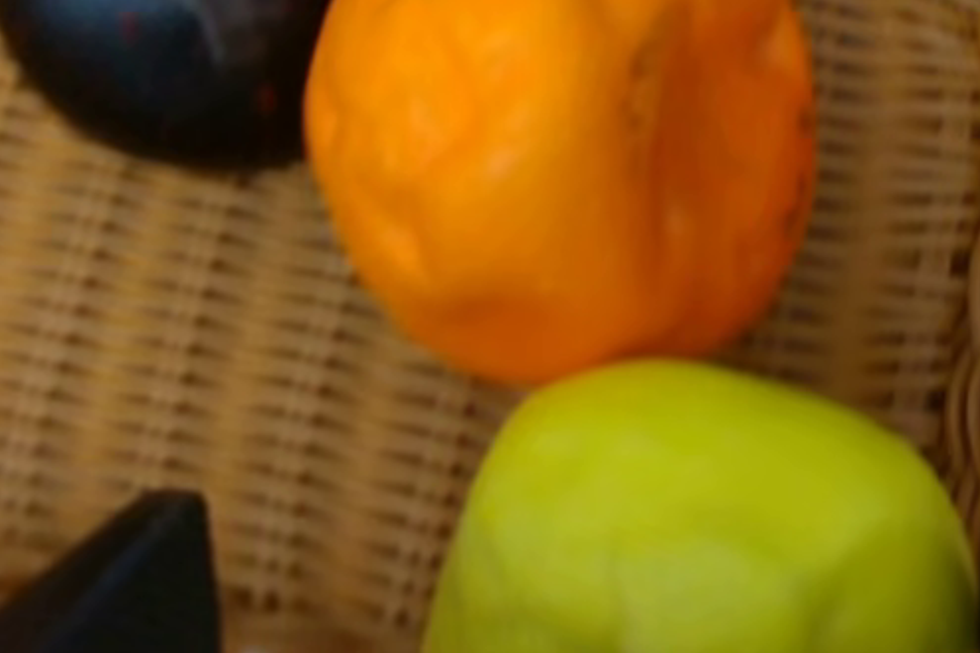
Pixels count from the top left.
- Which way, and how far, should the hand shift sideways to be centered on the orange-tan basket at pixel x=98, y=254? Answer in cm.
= left 8.5
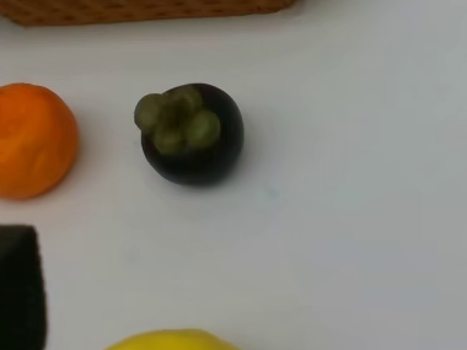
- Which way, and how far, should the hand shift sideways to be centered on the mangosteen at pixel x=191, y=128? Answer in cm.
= left 4.6
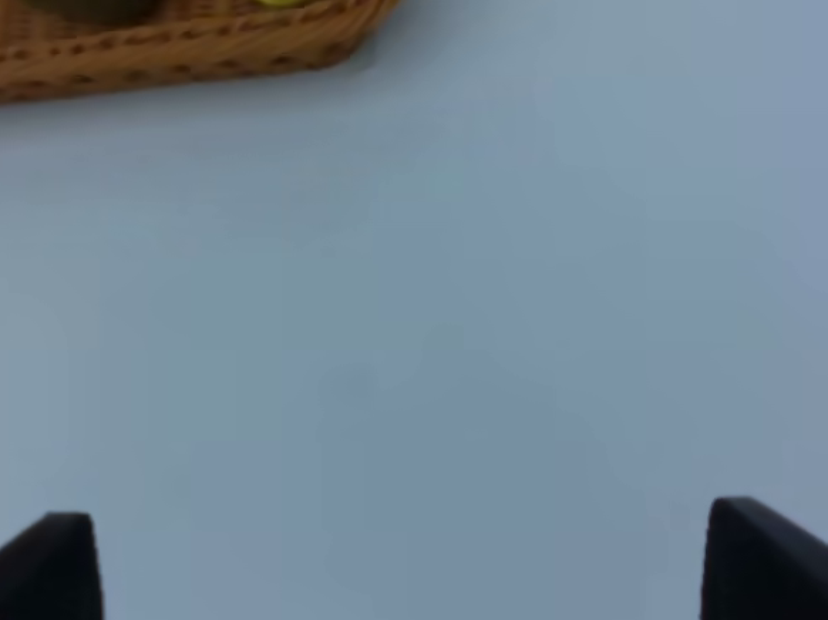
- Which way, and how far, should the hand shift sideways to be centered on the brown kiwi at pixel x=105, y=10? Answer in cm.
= left 11.6
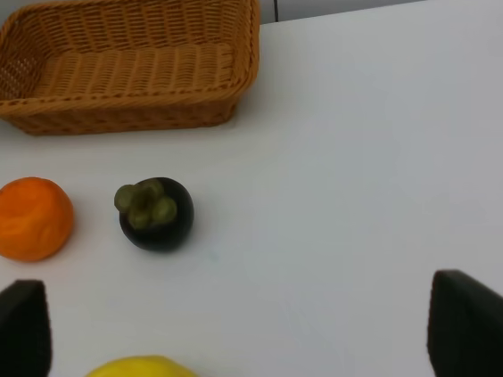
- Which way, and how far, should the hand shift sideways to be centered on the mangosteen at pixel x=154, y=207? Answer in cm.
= left 4.7
